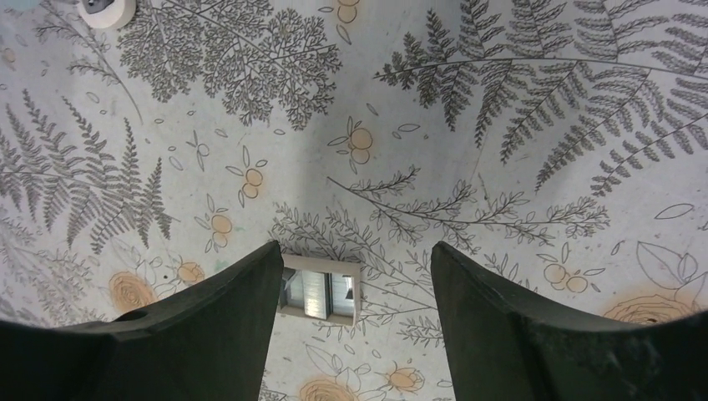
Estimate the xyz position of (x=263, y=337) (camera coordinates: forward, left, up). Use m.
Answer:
(0.122, 0.032, -0.045)

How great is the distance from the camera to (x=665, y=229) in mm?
143

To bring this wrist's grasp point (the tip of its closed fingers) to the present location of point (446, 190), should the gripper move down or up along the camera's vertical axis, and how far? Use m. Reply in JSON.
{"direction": "up", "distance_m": 0.024}

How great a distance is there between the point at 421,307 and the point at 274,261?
84mm

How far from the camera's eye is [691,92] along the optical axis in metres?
0.13

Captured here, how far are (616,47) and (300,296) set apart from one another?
0.17 metres

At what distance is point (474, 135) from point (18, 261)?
32.4cm

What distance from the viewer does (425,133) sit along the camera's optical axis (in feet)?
0.51

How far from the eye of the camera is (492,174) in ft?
0.51

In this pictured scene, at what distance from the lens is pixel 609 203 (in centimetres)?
14.5

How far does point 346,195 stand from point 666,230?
13.4 centimetres

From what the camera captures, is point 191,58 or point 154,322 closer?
point 154,322

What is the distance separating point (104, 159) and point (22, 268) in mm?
134

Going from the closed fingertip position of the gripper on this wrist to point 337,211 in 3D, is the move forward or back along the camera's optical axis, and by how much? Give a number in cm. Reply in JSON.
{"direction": "forward", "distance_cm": 3.0}

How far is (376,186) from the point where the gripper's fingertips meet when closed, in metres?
0.04

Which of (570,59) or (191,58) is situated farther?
(191,58)

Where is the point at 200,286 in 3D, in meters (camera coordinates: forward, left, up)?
(0.096, 0.042, -0.022)

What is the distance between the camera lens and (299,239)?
190 millimetres

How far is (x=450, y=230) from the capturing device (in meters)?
0.17

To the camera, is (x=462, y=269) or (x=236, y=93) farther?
(x=236, y=93)

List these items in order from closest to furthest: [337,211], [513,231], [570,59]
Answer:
[570,59] → [513,231] → [337,211]

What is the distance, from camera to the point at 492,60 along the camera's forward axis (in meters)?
0.14

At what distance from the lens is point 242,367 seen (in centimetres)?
10.2

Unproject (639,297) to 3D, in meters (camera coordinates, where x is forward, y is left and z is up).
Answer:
(0.153, -0.121, -0.040)

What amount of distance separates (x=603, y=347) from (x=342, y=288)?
146 millimetres

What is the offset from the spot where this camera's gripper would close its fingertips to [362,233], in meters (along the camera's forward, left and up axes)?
(0.030, -0.003, 0.004)

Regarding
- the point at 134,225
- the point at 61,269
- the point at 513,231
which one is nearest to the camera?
the point at 513,231
